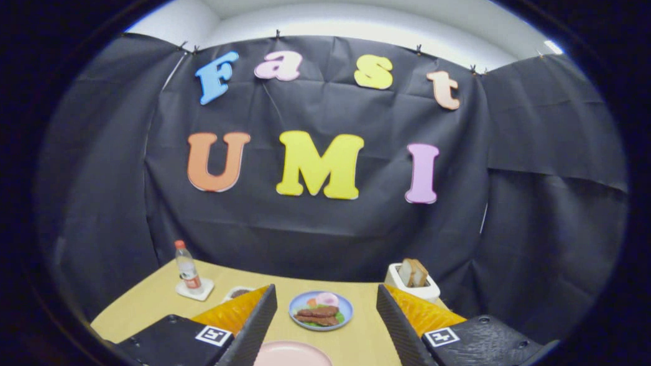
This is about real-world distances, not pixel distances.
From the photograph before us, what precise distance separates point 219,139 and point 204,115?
7.58 inches

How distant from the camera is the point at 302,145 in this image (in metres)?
0.826

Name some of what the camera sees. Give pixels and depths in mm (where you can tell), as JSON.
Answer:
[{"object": "desk", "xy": [360, 353]}, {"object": "white toaster", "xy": [411, 283], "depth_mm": 484}, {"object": "blue plate", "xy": [321, 311], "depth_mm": 473}, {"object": "small white dish", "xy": [237, 292]}, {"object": "small white coaster", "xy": [194, 289], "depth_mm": 454}]

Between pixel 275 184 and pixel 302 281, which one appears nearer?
pixel 302 281

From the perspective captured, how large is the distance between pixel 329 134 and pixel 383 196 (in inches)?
15.02

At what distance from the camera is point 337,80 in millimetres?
843

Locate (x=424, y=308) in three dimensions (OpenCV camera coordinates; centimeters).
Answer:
(5.9, 8.4, 8.5)

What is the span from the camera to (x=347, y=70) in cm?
84.4

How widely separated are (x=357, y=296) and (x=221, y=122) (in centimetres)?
102.8

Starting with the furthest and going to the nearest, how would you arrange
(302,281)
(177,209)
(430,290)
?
1. (177,209)
2. (302,281)
3. (430,290)

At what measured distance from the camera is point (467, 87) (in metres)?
0.832

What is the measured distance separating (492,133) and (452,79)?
16.93 inches

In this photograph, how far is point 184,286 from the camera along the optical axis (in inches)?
18.79

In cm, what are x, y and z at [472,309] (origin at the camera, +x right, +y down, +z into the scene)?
(80.3, 76.0, 63.2)

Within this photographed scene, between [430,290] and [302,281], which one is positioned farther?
[302,281]

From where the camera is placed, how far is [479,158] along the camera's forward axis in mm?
805

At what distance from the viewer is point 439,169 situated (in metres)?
0.829

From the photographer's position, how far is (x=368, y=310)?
1.732 ft
